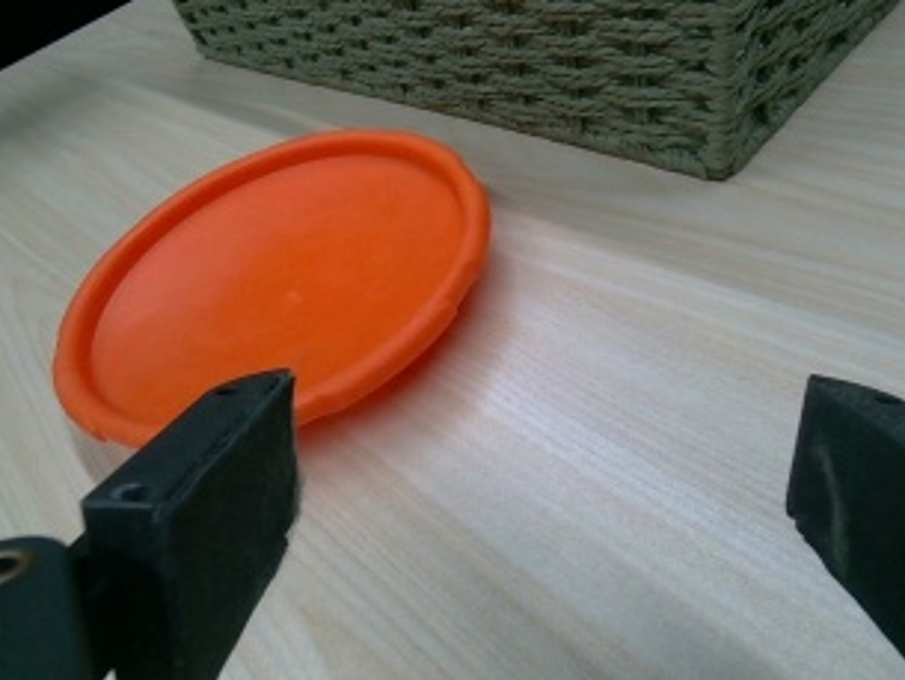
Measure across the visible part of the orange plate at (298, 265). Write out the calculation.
Actual size ≈ 14.4 cm
Edges: (53, 373), (487, 210)
Size in pixels = √((487 − 53)² + (373 − 210)²) = 464 px
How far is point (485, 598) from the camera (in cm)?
14.6
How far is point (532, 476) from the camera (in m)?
0.163
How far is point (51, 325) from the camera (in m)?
0.265
